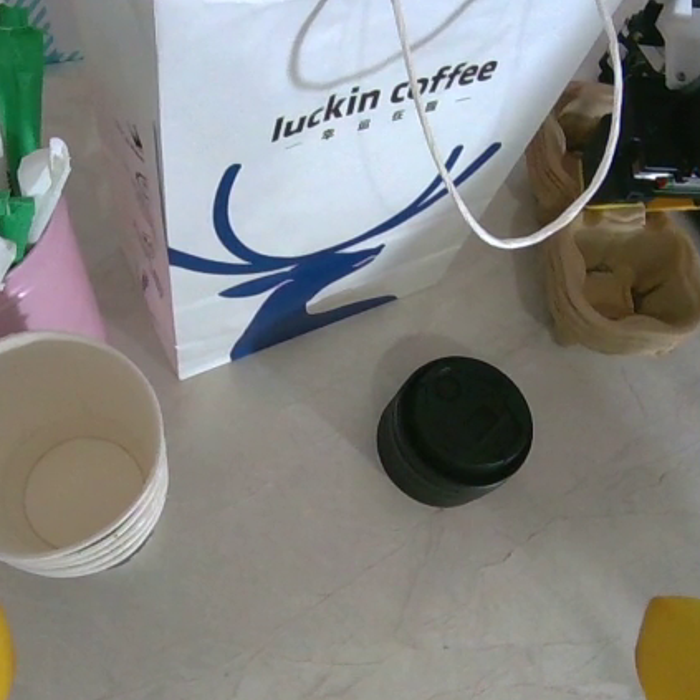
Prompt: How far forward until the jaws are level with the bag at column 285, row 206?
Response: ~0.242 meters

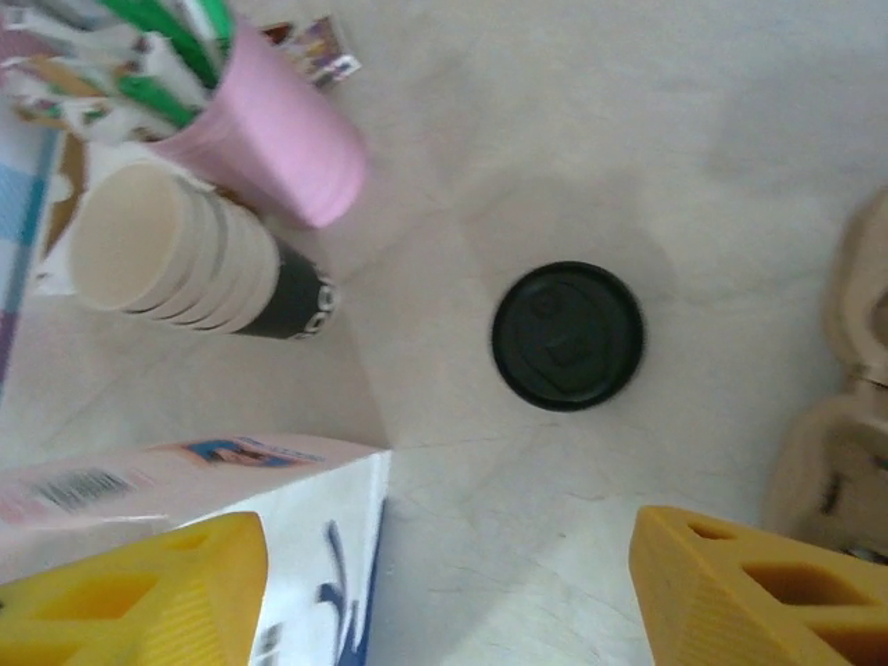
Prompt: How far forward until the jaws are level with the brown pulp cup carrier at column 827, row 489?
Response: ~0.140 meters

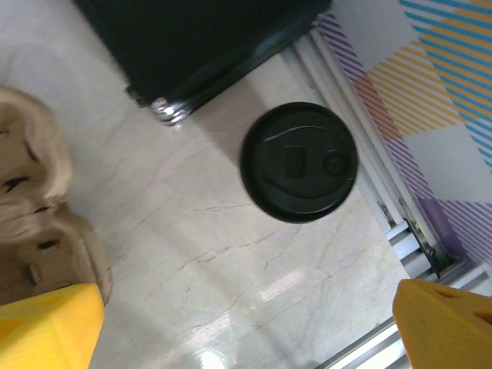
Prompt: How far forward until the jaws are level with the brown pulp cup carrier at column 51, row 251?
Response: ~0.158 meters

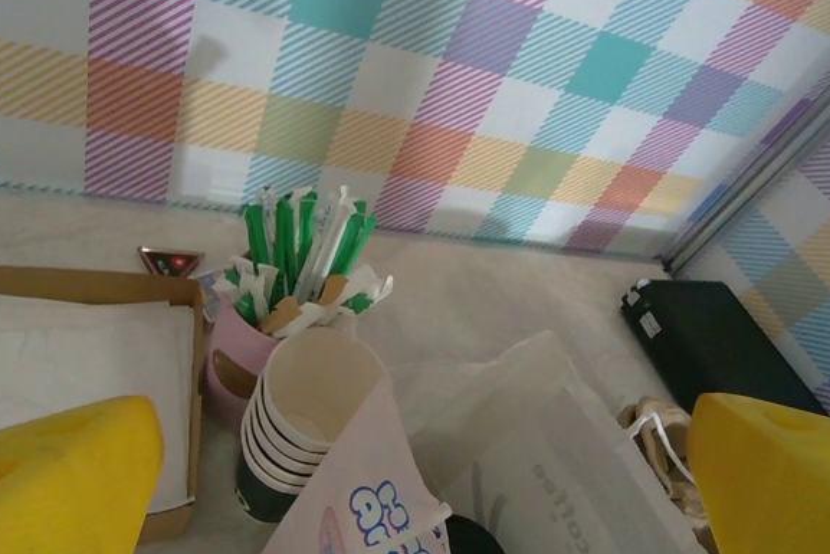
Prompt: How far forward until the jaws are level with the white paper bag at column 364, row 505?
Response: ~0.110 meters

